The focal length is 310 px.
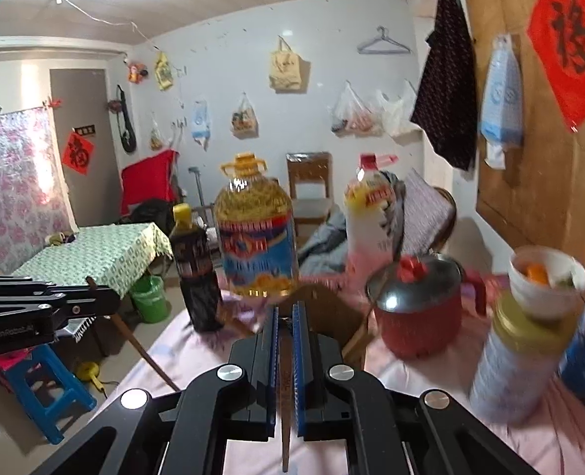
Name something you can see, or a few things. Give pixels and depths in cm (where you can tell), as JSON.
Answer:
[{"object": "white bowl", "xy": [544, 279]}, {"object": "dark bottle", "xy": [194, 270], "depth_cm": 56.3}, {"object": "red pot", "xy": [417, 314], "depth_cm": 41.8}, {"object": "pale bottle", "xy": [368, 225], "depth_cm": 56.4}, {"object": "oil jug", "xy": [255, 235], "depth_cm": 59.9}, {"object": "tin", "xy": [520, 365], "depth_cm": 27.6}]

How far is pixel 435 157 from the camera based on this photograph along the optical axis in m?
2.03

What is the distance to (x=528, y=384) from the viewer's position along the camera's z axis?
0.28 metres

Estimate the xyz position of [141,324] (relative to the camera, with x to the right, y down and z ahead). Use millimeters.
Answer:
(-1023, 592, 1835)

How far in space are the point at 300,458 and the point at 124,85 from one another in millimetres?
3390

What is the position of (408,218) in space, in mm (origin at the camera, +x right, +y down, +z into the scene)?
(454, -73, 1138)

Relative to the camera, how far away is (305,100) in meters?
2.37

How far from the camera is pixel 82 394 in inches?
44.63

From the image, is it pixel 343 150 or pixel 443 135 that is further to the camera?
pixel 343 150

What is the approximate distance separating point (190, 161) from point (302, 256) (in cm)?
195.4

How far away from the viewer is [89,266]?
1.54 metres

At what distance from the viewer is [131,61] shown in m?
2.45

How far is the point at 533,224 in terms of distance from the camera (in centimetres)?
67.1

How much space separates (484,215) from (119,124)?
3.26 meters

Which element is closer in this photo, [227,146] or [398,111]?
[398,111]

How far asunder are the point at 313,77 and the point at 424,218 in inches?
70.18

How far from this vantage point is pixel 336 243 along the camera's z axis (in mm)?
1260

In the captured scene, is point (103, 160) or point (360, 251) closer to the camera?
point (360, 251)
